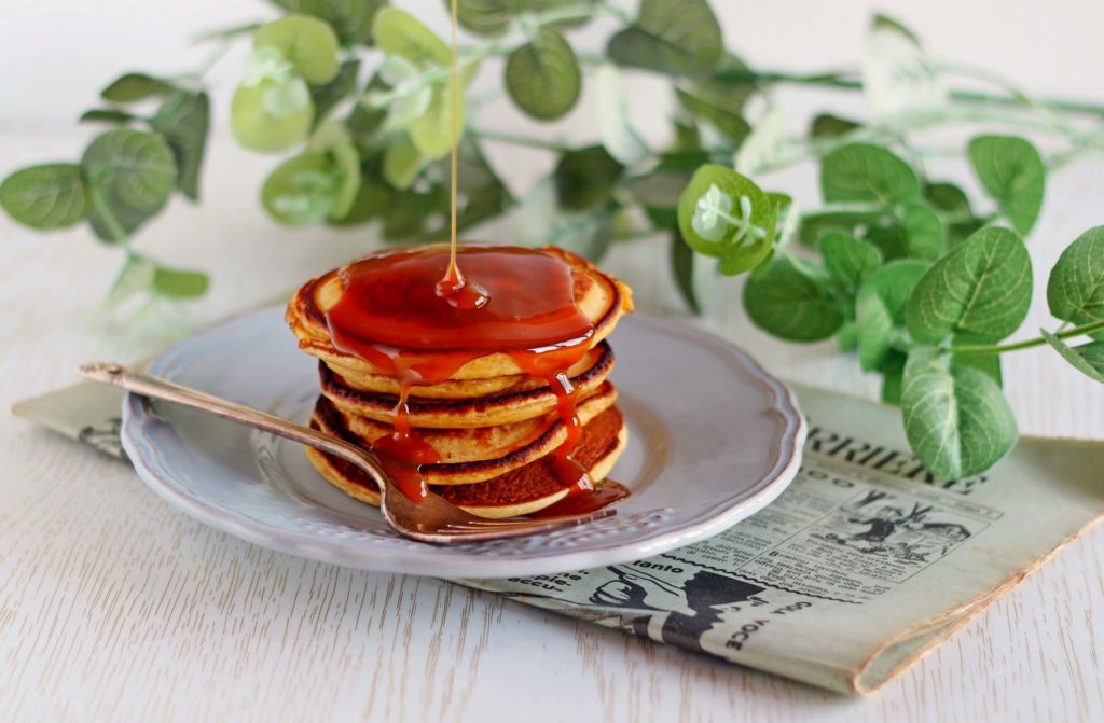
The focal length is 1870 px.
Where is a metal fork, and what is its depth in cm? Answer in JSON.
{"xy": [391, 499], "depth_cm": 53.2}
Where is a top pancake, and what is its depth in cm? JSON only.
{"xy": [484, 366], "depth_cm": 53.9}
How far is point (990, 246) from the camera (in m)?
0.57
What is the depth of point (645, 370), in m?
0.64
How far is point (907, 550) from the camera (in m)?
0.55
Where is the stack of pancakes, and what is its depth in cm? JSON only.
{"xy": [471, 407], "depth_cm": 54.3}
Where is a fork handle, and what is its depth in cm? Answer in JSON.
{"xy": [232, 413], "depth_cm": 56.7}
